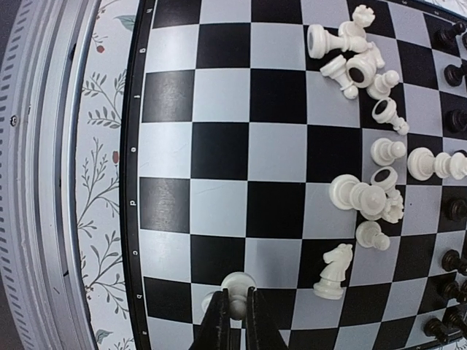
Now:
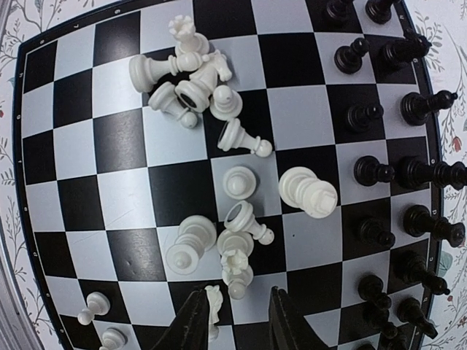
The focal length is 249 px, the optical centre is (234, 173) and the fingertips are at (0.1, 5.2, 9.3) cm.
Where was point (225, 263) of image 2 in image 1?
[388, 212]
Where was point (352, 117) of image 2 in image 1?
[456, 119]
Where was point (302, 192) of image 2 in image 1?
[443, 162]
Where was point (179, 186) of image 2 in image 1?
[334, 146]
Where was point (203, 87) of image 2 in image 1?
[372, 68]
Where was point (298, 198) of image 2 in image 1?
[437, 167]
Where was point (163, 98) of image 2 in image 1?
[338, 68]
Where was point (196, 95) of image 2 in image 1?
[370, 72]
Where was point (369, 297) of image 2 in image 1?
[452, 267]
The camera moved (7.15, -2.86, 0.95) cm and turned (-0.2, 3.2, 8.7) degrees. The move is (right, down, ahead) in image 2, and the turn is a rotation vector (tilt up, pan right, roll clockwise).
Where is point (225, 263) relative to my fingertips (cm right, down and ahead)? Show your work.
In image 1: (388, 212)
Lens distortion: too large to triangulate
Depth ≈ 9.5 cm
Right of the camera ≈ -0.4 cm
Down from the camera ≈ 3.6 cm
Offset = (right, down, depth) - fingertips = (-0.4, 3.6, 9.5) - (0.1, 5.2, 9.3) = (-0.5, -1.6, 0.2) cm
Would the fingertips close on that exact spot? maybe
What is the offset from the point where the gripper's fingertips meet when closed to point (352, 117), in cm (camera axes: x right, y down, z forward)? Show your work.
In image 1: (456, 119)
Lens distortion: too large to triangulate
Depth ≈ 11.1 cm
Right of the camera ≈ 5.8 cm
Down from the camera ≈ -2.7 cm
Offset = (right, down, depth) - fingertips = (5.8, -2.7, 11.1) - (0.1, 5.2, 9.3) = (5.7, -7.9, 1.8) cm
Would the fingertips close on that exact spot? no
